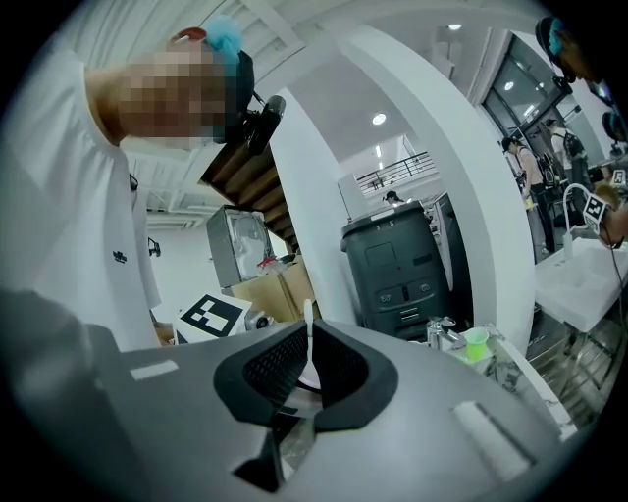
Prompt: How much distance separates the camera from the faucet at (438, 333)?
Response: 30.1 cm

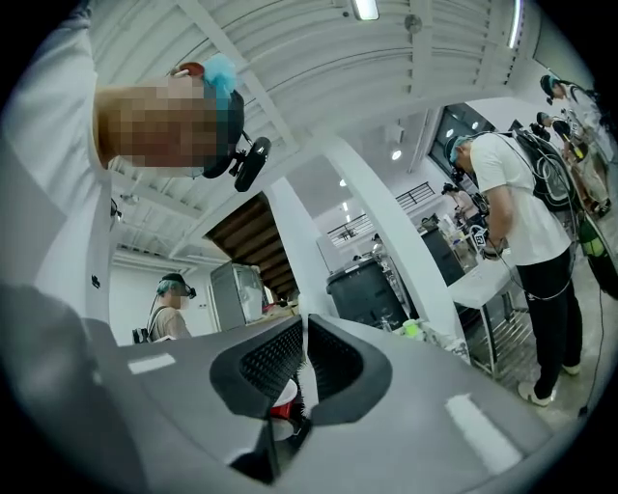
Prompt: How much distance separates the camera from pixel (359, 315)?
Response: 118.0 cm

